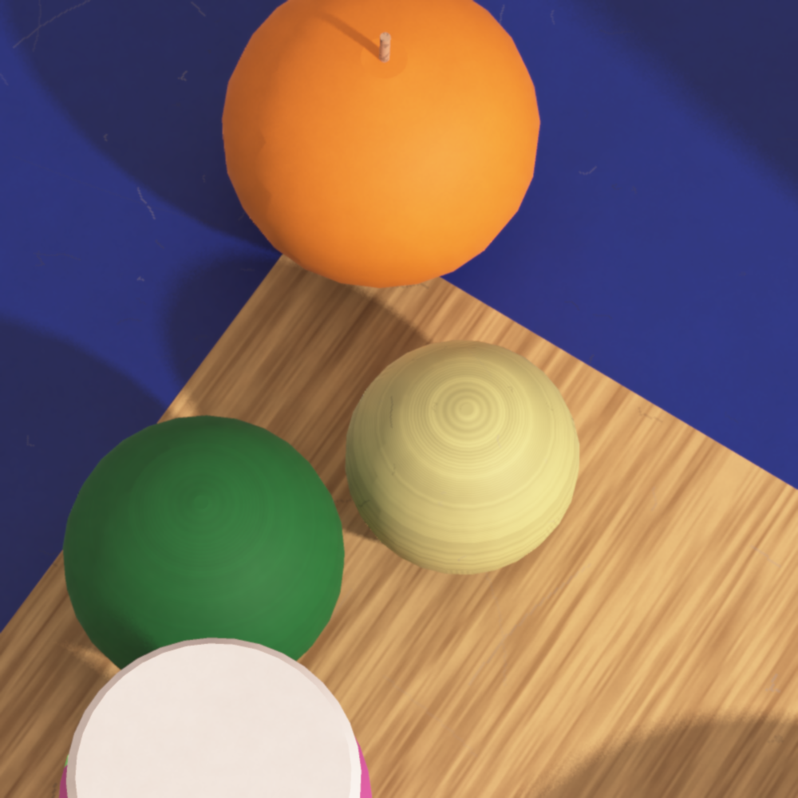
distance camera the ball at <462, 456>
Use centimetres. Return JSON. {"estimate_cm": 87.1}
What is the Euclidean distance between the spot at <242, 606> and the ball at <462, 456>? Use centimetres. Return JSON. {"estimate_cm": 6.4}
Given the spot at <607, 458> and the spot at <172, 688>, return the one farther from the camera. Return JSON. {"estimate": "spot at <607, 458>"}
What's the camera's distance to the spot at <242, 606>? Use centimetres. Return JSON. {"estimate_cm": 85.1}
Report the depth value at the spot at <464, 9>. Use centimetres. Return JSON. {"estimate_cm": 90.9}
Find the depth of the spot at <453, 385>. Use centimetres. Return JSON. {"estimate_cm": 87.6}
